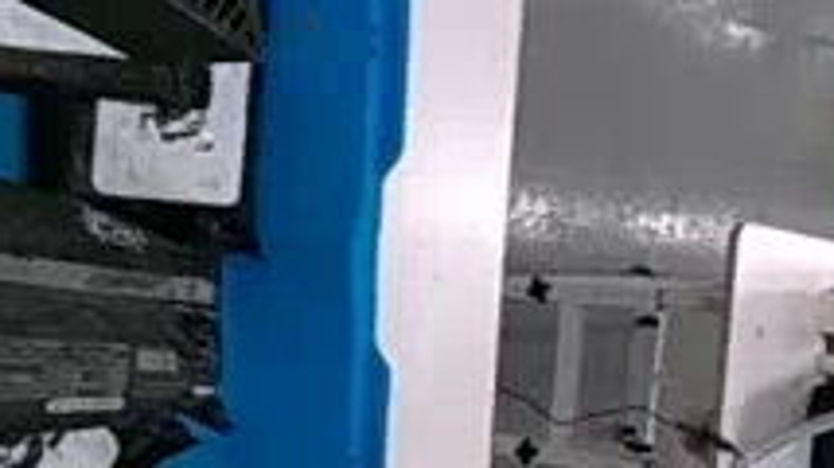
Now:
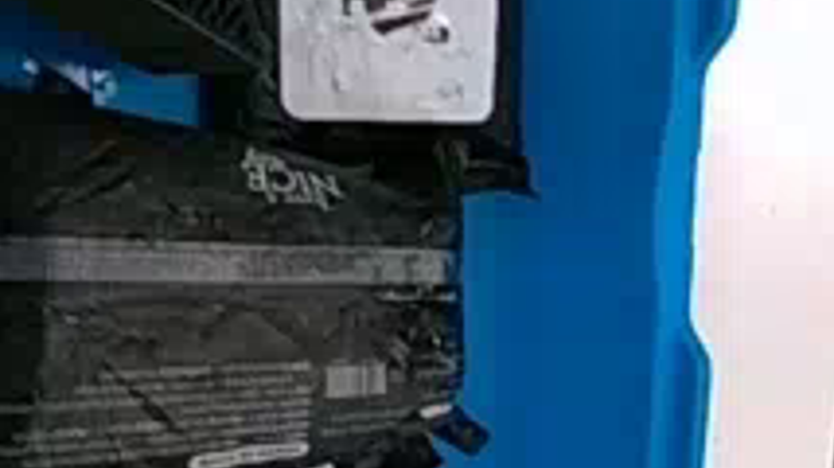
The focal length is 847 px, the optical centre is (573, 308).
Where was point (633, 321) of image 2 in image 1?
[337, 342]
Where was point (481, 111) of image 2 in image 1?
[230, 198]
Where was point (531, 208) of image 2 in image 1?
[261, 269]
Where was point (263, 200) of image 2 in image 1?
[98, 241]
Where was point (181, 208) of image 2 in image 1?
[47, 240]
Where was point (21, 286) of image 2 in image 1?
out of view
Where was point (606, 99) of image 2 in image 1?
[318, 195]
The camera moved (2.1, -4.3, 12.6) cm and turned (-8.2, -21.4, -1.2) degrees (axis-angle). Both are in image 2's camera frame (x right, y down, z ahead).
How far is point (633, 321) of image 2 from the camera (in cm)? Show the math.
Same point in image 1: (337, 342)
Lens distortion: small
Corrected for the turn = (337, 342) rotated by (8.2, 21.4, 1.2) degrees = (660, 218)
Parallax in y = 218 - 321 = -103 px
Pixels from centre = 218 - 308 = -90 px
Depth = (focal length * move down - pixels from centre * move ahead) / parallax = (847 * (-4.3) - (-90) * 12.6) / (-103) = (-3642.1 - (-1134)) / (-103) = -2508.1 / (-103) = 24.4 cm
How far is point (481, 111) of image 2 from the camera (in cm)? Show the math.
Same point in image 1: (230, 198)
Lens distortion: small
Corrected for the turn = (230, 198) rotated by (8.2, 21.4, 1.2) degrees = (563, 80)
Parallax in x = 563 - 481 = 82 px
Pixels from centre = 563 - 573 = -10 px
Depth = (focal length * move right - pixels from centre * move ahead) / parallax = (847 * 2.1 - (-10) * 12.6) / 82 = (1778.7 - (-126)) / 82 = 1904.7 / 82 = 23.2 cm
